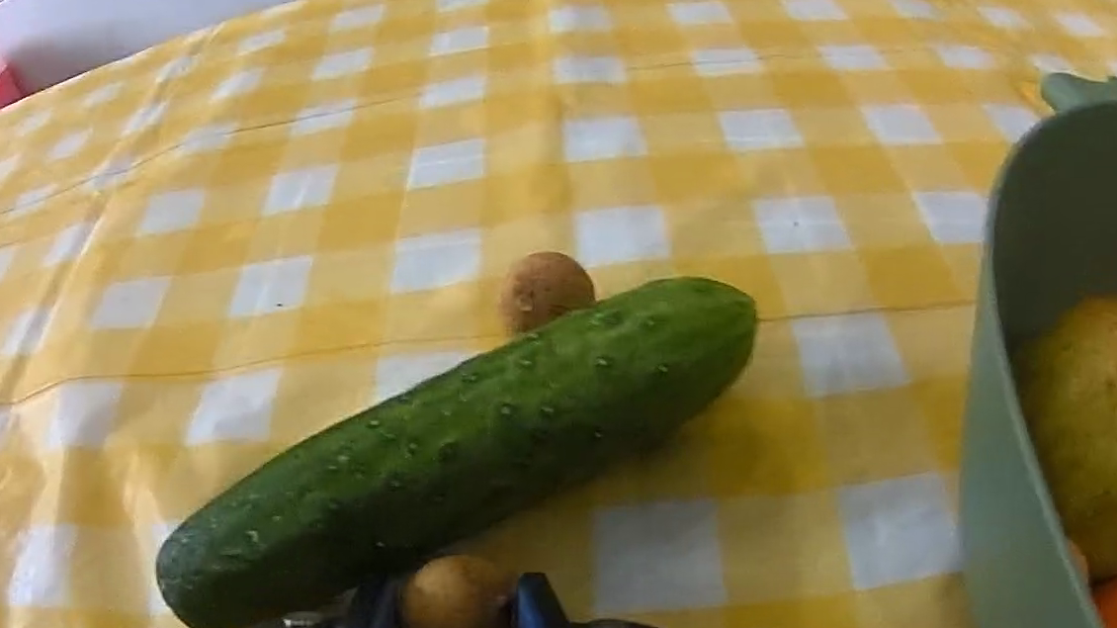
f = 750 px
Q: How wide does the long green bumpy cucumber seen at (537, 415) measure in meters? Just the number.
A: 0.036
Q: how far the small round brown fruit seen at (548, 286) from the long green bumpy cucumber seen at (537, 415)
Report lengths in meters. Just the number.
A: 0.054
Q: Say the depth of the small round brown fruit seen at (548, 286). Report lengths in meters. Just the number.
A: 0.199
